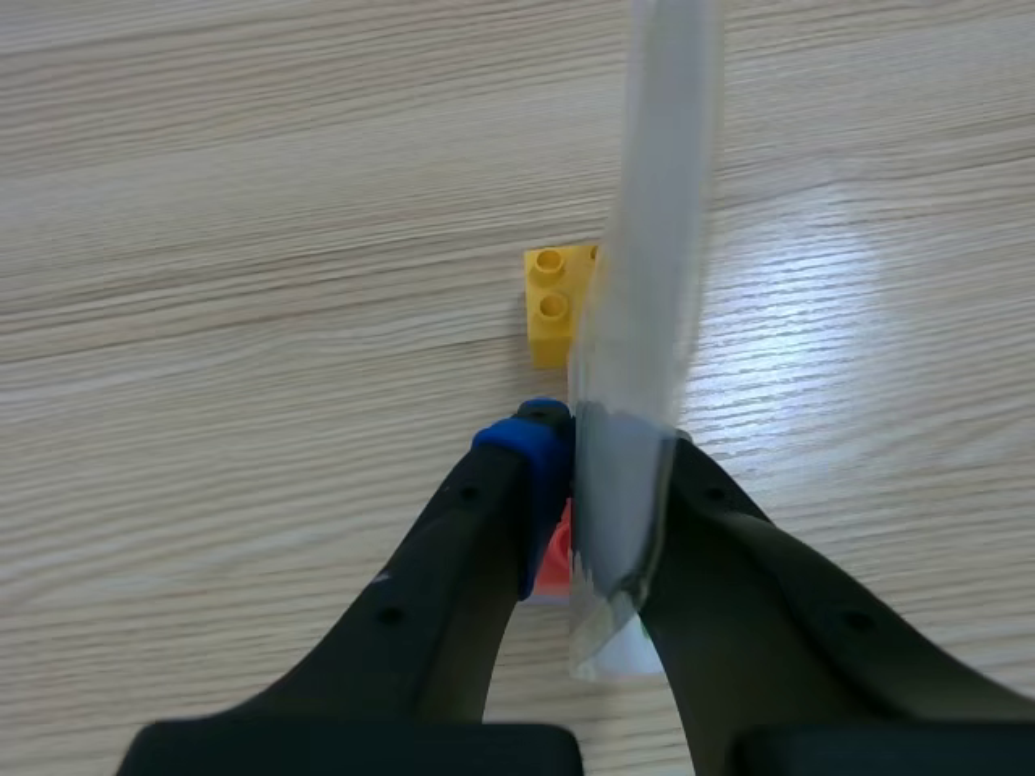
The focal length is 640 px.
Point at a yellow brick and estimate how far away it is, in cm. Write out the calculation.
Pixel: (558, 270)
Edges: (560, 246), (560, 366)
Size in pixels = 366 - 246 = 120 px
True size ~ 3.5 cm
Depth = focal length * true size / size in pixels = 640 * 3.5 / 120 = 18.7 cm
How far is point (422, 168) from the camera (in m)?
0.236
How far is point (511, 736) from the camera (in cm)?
5.1
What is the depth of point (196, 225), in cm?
23.7
